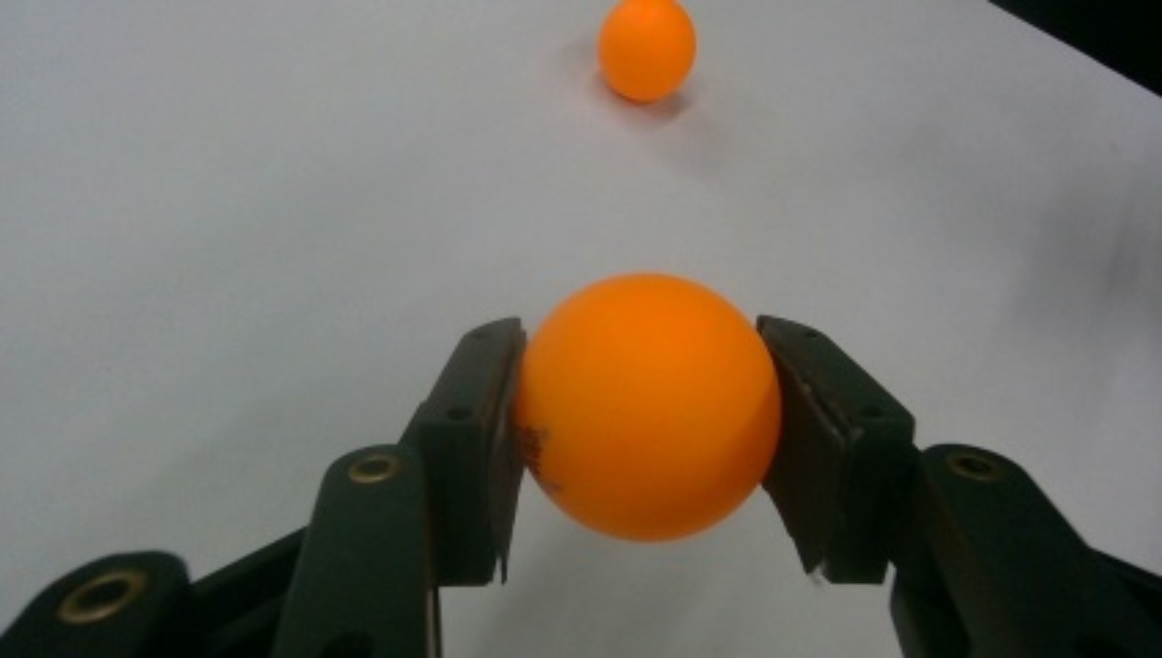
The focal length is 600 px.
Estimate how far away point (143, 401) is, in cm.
15.1
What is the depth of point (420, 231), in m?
0.20
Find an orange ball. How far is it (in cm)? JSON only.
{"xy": [648, 407], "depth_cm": 6.6}
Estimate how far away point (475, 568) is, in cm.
7.3
